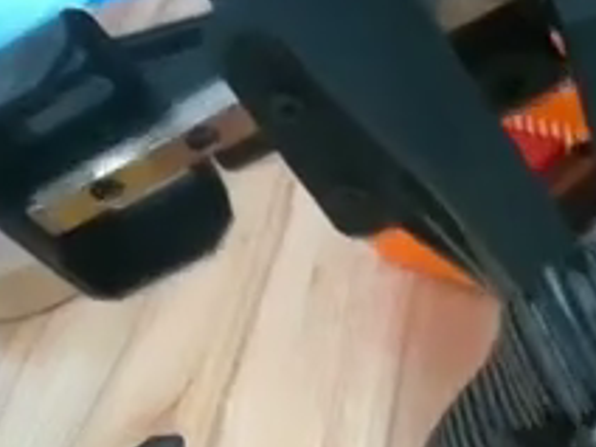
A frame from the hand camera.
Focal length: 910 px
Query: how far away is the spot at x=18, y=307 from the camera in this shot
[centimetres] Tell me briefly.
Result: The spot at x=18, y=307 is at a depth of 50.4 centimetres.
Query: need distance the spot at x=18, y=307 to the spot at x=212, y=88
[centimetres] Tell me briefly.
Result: The 3D distance between the spot at x=18, y=307 and the spot at x=212, y=88 comes to 38.3 centimetres.
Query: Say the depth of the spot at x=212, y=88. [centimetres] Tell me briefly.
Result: The camera sees the spot at x=212, y=88 at a depth of 15.6 centimetres.
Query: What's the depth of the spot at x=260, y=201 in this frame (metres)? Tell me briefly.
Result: The spot at x=260, y=201 has a depth from the camera of 0.511 metres.
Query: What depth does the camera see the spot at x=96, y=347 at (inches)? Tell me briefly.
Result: The camera is separated from the spot at x=96, y=347 by 18.3 inches.
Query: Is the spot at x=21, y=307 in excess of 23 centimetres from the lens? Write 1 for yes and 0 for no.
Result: 1
